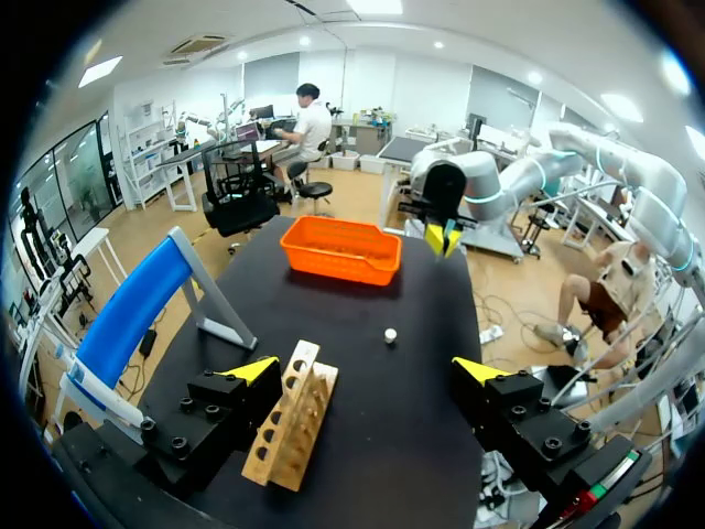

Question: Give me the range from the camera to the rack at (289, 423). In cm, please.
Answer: 26.6 cm

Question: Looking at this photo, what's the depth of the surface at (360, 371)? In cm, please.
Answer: 42.0 cm

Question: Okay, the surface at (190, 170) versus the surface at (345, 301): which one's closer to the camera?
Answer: the surface at (345, 301)

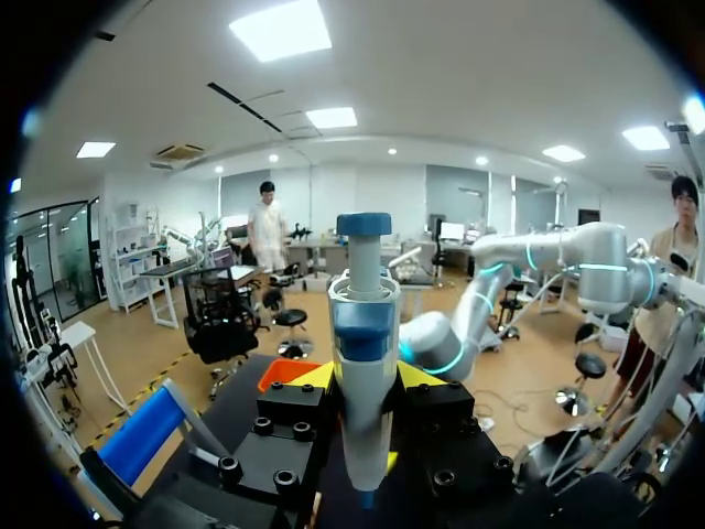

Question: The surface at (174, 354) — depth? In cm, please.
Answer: 177.4 cm

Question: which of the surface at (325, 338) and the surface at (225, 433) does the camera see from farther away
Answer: the surface at (325, 338)

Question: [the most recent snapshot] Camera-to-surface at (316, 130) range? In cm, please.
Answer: 303.0 cm

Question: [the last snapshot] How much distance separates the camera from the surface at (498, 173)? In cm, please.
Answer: 467.8 cm

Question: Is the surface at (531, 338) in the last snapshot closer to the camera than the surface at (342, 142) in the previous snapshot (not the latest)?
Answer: yes

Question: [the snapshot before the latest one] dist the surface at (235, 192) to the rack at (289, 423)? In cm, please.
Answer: 171.9 cm

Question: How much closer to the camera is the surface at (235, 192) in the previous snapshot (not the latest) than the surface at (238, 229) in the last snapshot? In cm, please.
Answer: 363.1 cm

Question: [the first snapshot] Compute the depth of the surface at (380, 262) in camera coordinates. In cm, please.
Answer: 65.2 cm

